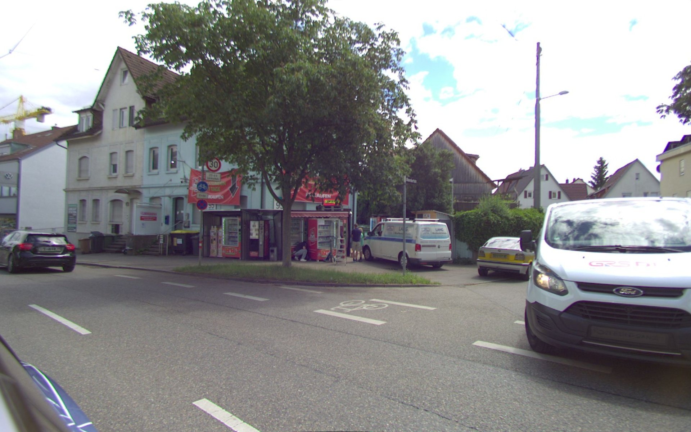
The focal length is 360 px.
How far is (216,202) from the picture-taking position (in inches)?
762

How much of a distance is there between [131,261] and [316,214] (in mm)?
9036

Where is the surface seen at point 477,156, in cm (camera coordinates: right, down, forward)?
(1105, -455, 2894)

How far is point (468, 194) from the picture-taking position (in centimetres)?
2455

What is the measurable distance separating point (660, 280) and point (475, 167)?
962 inches

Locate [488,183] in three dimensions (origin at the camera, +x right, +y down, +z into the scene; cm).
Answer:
(1086, -224, 2636)

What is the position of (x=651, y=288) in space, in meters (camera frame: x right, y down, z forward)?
(2.97, 0.69, 3.43)

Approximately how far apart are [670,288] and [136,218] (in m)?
22.0

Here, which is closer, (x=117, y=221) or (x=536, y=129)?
(x=536, y=129)

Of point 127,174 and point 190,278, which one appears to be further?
point 127,174

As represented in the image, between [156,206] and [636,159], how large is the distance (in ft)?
184

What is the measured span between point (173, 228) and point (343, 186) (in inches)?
524

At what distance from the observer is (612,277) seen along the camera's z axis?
3602mm

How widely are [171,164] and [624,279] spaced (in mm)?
22770

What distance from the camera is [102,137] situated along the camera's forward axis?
24.9 metres

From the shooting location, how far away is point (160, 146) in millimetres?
21976

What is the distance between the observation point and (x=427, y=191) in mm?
18703

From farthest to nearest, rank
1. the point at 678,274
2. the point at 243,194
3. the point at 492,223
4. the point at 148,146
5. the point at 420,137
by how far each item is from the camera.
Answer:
the point at 148,146
the point at 243,194
the point at 492,223
the point at 420,137
the point at 678,274

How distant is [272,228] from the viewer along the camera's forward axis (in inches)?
716

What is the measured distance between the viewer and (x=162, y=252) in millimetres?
19368

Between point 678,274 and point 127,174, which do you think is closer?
point 678,274

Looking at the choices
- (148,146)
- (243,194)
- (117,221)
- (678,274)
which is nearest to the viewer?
(678,274)

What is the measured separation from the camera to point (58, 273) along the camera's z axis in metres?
12.4
